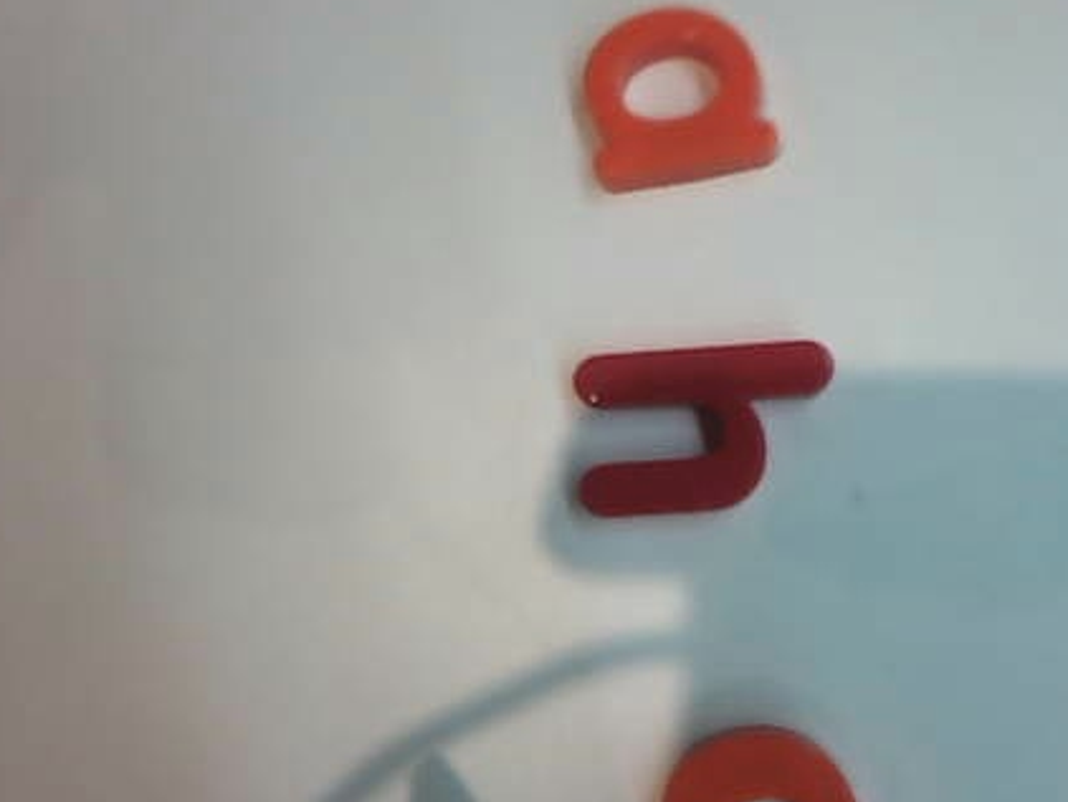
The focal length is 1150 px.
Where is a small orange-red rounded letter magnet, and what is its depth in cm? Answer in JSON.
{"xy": [727, 137], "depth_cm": 14.4}
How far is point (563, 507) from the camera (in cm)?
14.6
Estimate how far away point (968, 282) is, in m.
0.143
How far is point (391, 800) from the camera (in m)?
0.145
